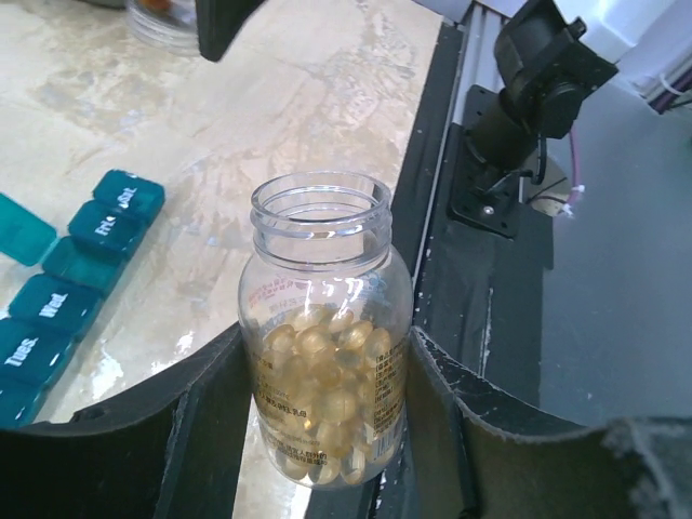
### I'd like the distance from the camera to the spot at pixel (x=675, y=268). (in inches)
approximately 17.5 inches

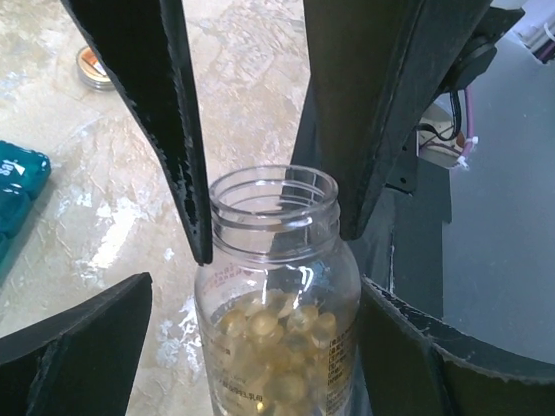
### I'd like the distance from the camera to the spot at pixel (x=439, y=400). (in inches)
approximately 2.8 inches

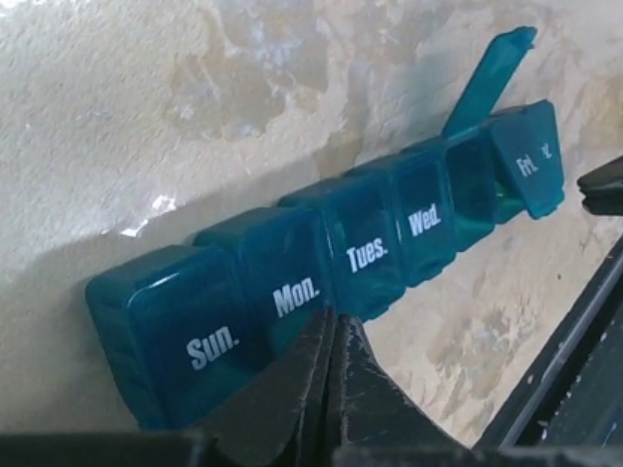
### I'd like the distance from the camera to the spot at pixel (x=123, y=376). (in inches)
approximately 5.1 inches

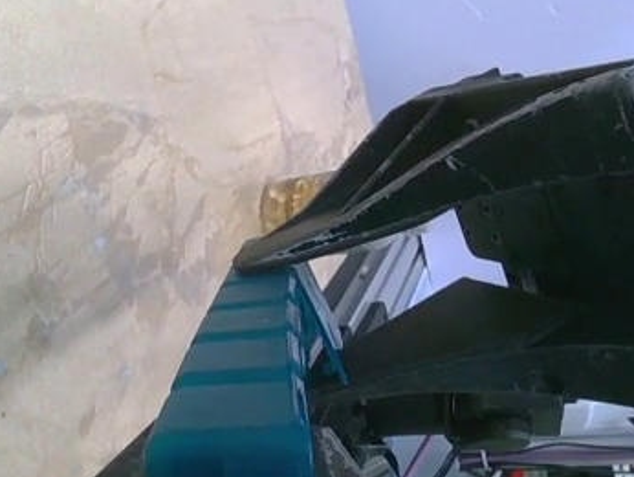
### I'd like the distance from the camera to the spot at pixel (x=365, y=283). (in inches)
approximately 24.4 inches

